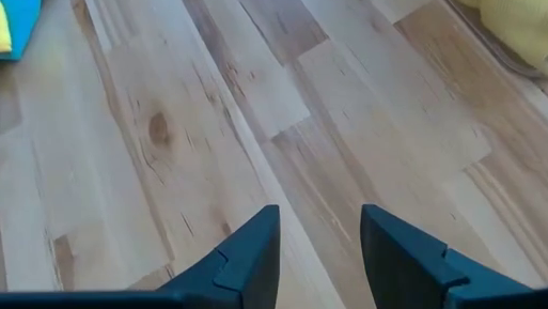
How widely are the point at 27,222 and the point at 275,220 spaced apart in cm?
28.7

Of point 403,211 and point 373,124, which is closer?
point 403,211

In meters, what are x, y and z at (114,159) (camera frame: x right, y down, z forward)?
(-0.129, 0.004, 0.290)

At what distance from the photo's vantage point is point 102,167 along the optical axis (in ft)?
0.953

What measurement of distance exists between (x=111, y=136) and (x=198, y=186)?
0.098m

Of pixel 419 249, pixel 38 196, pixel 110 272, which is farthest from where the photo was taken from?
pixel 38 196

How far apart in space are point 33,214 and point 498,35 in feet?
1.225

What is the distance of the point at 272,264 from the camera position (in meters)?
0.085

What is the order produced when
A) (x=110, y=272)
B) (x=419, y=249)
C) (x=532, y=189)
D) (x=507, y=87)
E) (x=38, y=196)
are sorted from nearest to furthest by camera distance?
1. (x=419, y=249)
2. (x=532, y=189)
3. (x=507, y=87)
4. (x=110, y=272)
5. (x=38, y=196)

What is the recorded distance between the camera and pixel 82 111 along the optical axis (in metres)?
0.318

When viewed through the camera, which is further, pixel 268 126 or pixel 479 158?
pixel 268 126

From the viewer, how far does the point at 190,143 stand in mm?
274

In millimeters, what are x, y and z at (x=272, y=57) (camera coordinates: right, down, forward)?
(0, -78, 281)

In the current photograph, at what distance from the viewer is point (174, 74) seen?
0.997 feet

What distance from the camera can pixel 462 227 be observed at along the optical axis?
0.656 ft

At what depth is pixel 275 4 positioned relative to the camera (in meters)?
0.300

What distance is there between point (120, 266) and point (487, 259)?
0.799 feet

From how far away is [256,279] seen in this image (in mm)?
67

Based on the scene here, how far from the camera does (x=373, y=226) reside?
0.090 m

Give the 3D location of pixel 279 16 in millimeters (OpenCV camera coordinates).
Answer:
(5, -116, 294)

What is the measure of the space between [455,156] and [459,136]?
0.047 ft

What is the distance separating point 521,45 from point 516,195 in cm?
9.2

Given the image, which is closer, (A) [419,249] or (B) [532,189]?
(A) [419,249]
